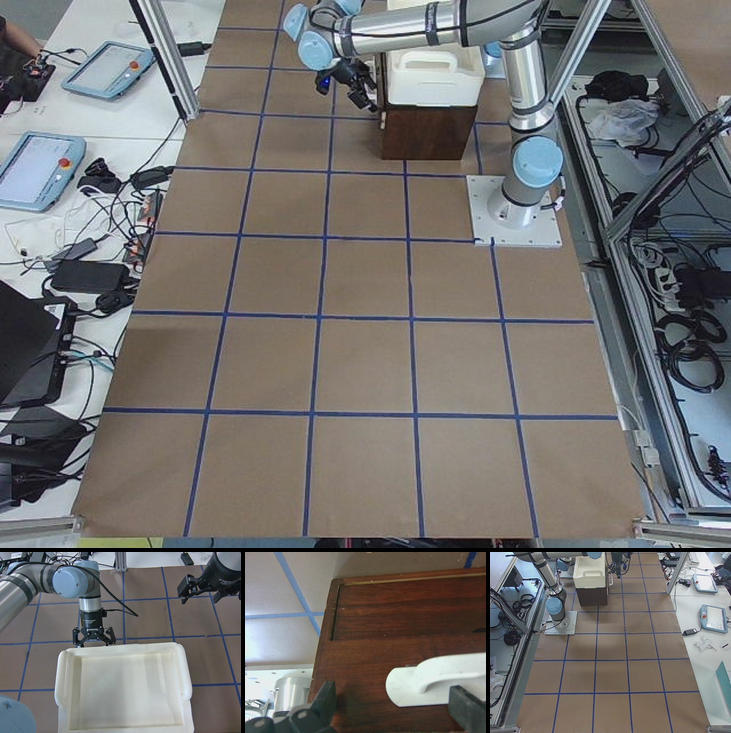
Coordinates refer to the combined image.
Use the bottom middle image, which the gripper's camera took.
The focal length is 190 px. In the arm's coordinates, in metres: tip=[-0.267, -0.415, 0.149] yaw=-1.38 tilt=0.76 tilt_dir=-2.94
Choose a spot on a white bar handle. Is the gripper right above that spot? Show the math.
White bar handle: pixel (457, 667)
Spot straight below the gripper: (392, 681)
Offset right in the picture ≈ 0.042 m
Offset up in the picture ≈ 0.036 m
Picture right, in the arm's axes = (cos(yaw), sin(yaw)) = (cos(-1.38), sin(-1.38)) = (0.190, -0.982)
Picture up, in the arm's axes = (-sin(yaw), cos(yaw)) = (0.982, 0.190)
Move = offset right * picture right + offset up * picture up = 0.042 * (0.190, -0.982) + 0.036 * (0.982, 0.190) = (0.043, -0.034) m
New position = tip + move = (-0.267, -0.415) + (0.043, -0.034) = (-0.224, -0.449) m
Distance to move = sqrt(0.043^2 + (-0.034)^2) = 0.055 m
Lined up (within 0.02 m)? 0.055 >= 0.02, so no
